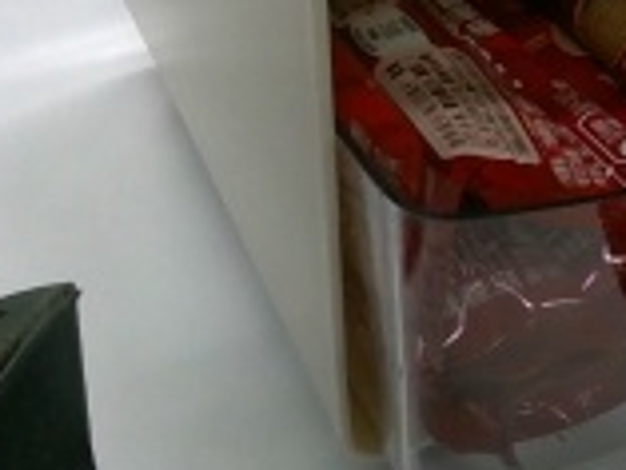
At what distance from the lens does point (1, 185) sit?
0.218m

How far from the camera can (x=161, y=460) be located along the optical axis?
0.158 m

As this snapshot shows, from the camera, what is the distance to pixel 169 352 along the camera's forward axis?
0.577 ft

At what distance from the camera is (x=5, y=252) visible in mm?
200

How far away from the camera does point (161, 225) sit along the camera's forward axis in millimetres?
203

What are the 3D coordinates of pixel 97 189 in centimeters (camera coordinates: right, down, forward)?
(-5.2, -1.1, 21.3)

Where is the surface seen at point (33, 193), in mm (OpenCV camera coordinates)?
(-68, -10, 215)

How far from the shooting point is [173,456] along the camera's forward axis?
0.519ft

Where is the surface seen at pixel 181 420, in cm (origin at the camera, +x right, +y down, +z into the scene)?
(-2.5, 3.5, 16.4)

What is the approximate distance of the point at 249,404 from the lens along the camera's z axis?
165mm

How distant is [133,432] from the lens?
0.534 feet

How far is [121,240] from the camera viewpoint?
0.200m
